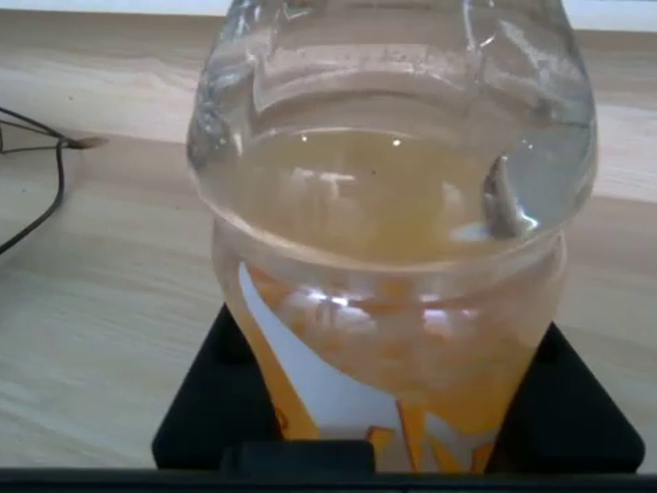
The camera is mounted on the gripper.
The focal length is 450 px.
Give me the difference in range between point [17, 88] and point [582, 281], the first being farther. Answer in a sentence.

The range offset of point [17, 88] beyond point [582, 281] is 30.1 cm.

Give me the difference in range between point [89, 67] and point [623, 369], the first being farther. Answer in a sentence.

The range offset of point [89, 67] beyond point [623, 369] is 31.0 cm.

Give me the difference in range between point [204, 26] and point [52, 296], the first being farther. Answer in a sentence.

The range offset of point [204, 26] beyond point [52, 296] is 17.6 cm.

Range to point [613, 374]? Answer in a sentence.

The estimated depth of point [613, 374] from the camera is 23.6 cm.

Find the real distance, not the image one, between point [582, 281] and point [204, 26]. Answer in a sentence.

The distance separating point [582, 281] and point [204, 26] is roughly 43.3 cm.

